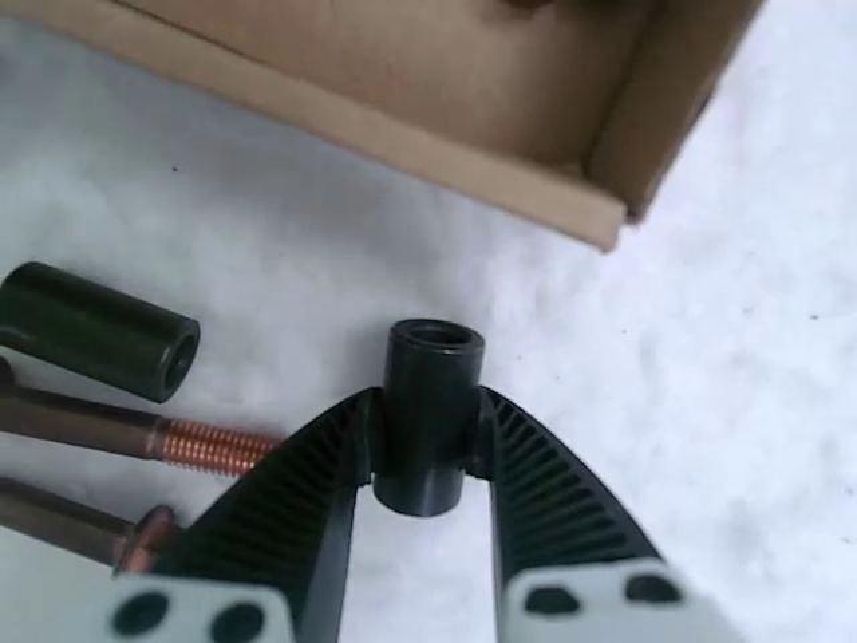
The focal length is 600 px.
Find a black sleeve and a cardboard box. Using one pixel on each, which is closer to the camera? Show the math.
Black sleeve: at (434, 355), depth ≈ 10.9 cm
Cardboard box: at (403, 141), depth ≈ 7.1 cm
Comparison: 7.1 < 10.9
Answer: cardboard box
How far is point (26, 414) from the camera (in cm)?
12.1
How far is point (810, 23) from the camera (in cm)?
10.7
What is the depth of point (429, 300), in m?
0.124
